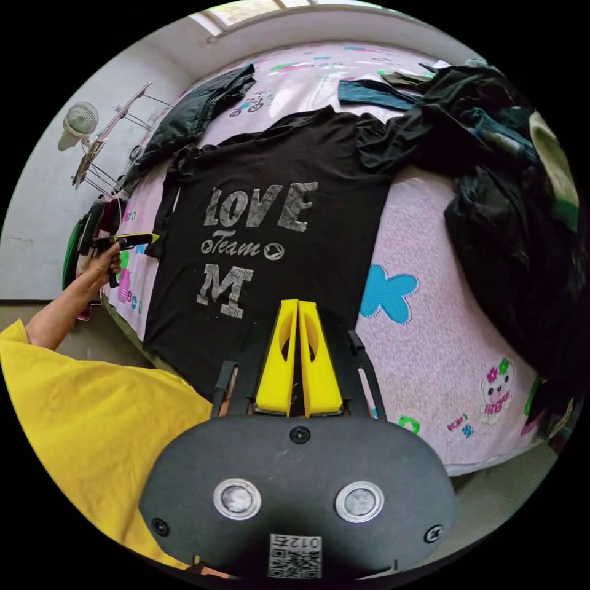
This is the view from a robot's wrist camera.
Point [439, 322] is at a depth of 8.5 inches.
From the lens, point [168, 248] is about 15.1 inches away.
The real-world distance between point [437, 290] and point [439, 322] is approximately 2.0 inches.
